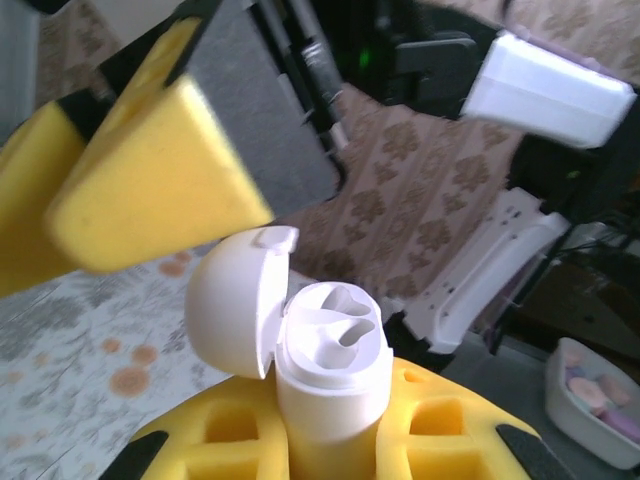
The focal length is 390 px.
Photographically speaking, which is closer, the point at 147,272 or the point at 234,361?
the point at 234,361

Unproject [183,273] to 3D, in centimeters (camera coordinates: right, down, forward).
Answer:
(-22.1, 5.2, 61.3)

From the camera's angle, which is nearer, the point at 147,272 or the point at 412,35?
the point at 412,35

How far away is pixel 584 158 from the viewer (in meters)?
0.35

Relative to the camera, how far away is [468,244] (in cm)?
43.2

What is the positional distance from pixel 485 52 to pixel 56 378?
18.85 inches

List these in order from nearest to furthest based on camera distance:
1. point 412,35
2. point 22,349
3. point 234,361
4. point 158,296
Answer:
point 234,361 → point 412,35 → point 22,349 → point 158,296

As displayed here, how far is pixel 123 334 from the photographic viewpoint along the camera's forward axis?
0.47m

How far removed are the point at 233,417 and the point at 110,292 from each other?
0.53 meters

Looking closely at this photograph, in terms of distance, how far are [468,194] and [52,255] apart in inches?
27.54

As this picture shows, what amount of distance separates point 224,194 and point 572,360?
882mm

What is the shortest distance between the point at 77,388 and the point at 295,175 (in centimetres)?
42.2

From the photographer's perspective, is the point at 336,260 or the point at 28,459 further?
the point at 336,260

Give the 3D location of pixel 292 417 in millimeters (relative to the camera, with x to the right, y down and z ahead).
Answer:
(-5, 29, 64)

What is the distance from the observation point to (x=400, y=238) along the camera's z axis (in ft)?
2.51

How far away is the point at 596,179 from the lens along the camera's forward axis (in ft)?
1.14

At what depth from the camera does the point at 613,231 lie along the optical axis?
68.1cm

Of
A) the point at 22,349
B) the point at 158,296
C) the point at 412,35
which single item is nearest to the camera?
the point at 412,35

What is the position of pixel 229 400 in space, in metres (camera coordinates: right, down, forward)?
(-0.017, 0.029, 0.070)

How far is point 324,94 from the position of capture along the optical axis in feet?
0.41

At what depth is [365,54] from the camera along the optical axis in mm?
210

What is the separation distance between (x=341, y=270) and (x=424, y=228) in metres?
0.19

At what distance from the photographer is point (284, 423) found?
0.216 feet
